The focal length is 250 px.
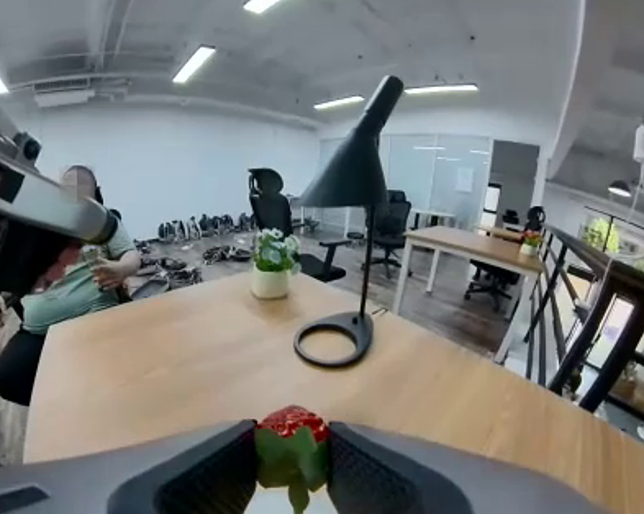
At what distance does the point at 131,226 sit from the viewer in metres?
4.02

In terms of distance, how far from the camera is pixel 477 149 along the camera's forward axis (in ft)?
14.17

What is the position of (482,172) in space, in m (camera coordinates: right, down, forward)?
(3.035, -1.681, 4.347)

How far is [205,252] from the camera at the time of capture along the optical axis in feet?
12.06

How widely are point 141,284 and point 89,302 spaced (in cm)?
188.1

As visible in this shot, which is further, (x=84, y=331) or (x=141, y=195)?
(x=141, y=195)

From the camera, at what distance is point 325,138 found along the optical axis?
6503mm

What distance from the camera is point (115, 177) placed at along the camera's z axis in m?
3.68

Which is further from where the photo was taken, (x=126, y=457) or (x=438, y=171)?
(x=438, y=171)

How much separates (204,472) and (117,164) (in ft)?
18.01

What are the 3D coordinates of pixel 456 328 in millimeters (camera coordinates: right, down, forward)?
(1225, 600, 2043)

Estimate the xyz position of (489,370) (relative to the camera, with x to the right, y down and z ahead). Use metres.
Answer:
(0.351, 0.217, 0.426)

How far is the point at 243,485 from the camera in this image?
71mm

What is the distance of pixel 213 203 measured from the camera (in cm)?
519.5

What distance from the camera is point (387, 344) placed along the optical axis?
1.631 ft

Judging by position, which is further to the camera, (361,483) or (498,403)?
(498,403)

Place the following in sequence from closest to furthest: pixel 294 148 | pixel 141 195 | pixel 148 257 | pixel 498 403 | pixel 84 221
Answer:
pixel 84 221, pixel 498 403, pixel 148 257, pixel 141 195, pixel 294 148

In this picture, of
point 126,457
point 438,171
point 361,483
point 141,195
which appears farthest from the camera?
point 438,171

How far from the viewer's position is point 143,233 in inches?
165.40

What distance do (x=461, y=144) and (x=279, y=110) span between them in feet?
12.90

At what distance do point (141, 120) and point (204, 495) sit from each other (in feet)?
18.83

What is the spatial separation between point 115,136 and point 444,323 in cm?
584.0

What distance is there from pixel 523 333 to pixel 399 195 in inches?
95.00
